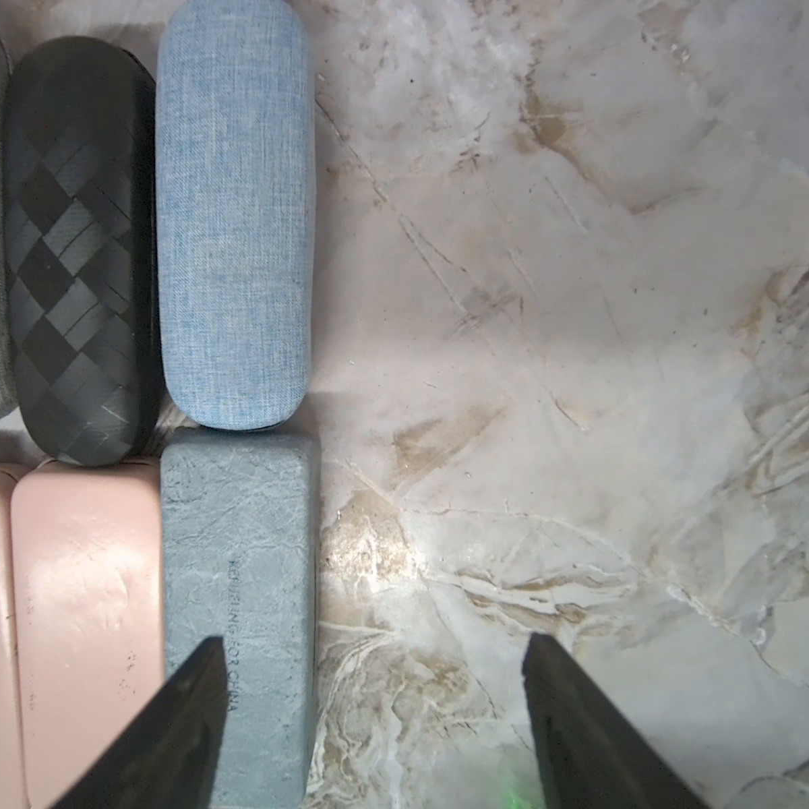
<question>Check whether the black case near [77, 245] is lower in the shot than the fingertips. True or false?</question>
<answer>false</answer>
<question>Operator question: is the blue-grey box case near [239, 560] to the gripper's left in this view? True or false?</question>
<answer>true</answer>
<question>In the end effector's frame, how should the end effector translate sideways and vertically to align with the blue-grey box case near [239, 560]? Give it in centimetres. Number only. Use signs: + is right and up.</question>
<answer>(-6.1, -5.5)</answer>
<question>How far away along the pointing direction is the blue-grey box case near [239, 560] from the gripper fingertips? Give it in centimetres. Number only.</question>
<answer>8.3</answer>
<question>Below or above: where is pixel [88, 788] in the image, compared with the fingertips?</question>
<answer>below</answer>
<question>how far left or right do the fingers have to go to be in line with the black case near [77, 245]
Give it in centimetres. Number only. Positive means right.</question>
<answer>-11.7</answer>
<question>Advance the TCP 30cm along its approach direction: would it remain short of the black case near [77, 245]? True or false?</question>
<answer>false</answer>
